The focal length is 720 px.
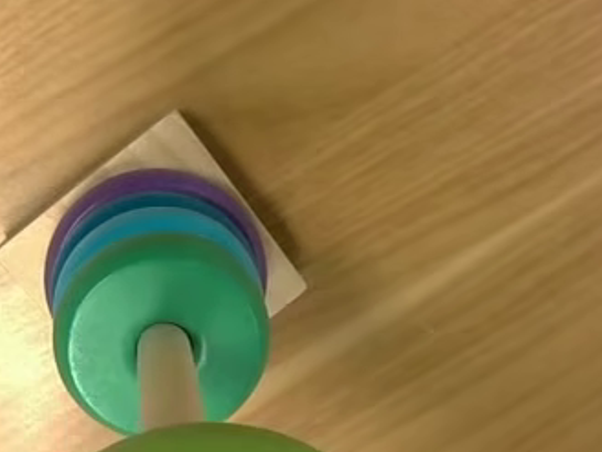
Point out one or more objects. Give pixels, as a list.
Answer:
- peg (165, 379)

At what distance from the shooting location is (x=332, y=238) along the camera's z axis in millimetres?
294

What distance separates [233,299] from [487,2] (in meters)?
0.169

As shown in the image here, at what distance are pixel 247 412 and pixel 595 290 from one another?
0.160 meters

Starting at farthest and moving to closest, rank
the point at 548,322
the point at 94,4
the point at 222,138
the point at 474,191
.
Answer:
the point at 548,322 > the point at 474,191 > the point at 222,138 > the point at 94,4

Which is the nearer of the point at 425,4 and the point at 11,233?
the point at 11,233

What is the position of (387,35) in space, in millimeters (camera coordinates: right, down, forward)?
(31, -70, 282)

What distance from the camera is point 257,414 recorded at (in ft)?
0.992

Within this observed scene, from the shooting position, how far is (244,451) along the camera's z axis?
83 mm

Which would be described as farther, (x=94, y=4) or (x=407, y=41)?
(x=407, y=41)

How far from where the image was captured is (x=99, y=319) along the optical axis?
0.180m

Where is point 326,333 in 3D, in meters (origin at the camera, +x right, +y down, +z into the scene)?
(0.010, 0.046, 0.302)

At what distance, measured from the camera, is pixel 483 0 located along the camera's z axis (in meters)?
0.289

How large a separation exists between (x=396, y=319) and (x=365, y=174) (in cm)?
6.4

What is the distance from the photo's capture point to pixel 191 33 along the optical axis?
265mm

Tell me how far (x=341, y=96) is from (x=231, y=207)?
7.1cm

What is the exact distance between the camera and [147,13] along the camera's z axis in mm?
260

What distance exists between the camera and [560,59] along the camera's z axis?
0.987ft
